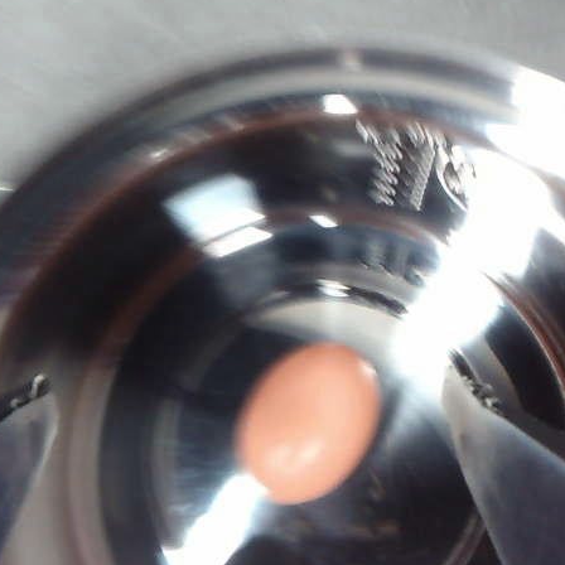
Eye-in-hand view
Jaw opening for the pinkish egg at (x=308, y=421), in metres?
Close to 0.055 metres.
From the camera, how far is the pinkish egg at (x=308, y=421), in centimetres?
I'd say 18.7 centimetres.
